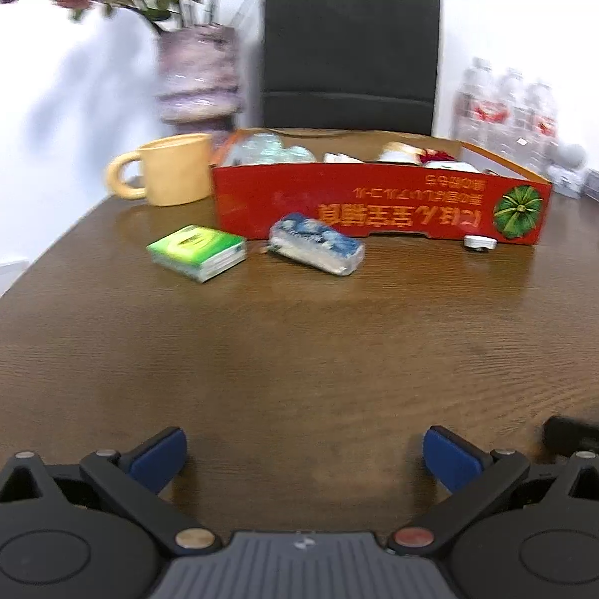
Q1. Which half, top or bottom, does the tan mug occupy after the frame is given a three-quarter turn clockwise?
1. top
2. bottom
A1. 2. bottom

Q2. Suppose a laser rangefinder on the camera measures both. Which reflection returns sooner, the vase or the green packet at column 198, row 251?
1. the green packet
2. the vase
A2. 1. the green packet

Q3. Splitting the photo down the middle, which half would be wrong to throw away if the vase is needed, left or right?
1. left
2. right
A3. 1. left

